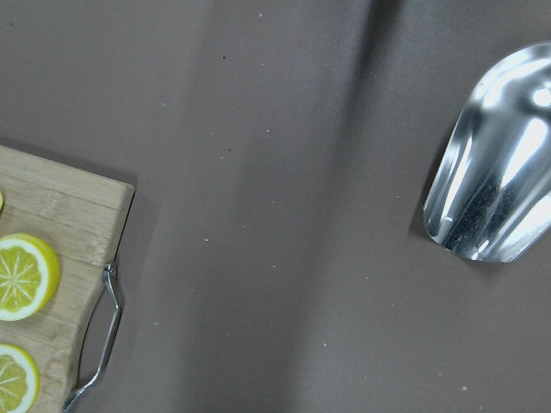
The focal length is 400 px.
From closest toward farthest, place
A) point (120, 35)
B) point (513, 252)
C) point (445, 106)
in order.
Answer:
point (513, 252), point (445, 106), point (120, 35)

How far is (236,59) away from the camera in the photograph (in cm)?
31.4

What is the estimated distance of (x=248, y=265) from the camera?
0.306 meters

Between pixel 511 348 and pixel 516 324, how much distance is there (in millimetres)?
18

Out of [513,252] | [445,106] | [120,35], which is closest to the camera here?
[513,252]

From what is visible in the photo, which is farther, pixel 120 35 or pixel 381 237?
pixel 120 35

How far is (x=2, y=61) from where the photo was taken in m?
0.331

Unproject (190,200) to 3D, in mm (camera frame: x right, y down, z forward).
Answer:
(-67, -3, 312)

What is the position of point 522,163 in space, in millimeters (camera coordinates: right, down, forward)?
(164, -28, 265)

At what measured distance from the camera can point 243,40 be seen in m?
0.314

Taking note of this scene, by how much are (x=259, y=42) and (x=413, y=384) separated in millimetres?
284

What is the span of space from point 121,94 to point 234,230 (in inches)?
5.64

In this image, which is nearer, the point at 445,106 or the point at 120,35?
the point at 445,106

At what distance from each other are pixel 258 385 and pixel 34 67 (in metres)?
0.314

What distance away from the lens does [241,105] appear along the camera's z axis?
312mm

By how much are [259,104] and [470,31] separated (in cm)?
16.8

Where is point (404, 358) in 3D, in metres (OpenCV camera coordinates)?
(0.094, 0.113, 0.293)

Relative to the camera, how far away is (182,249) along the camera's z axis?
311mm

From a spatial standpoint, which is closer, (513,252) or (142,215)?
(513,252)

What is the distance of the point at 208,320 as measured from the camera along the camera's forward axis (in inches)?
12.07

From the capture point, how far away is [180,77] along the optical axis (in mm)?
317

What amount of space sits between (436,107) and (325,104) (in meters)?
0.082

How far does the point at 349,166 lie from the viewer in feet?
0.993
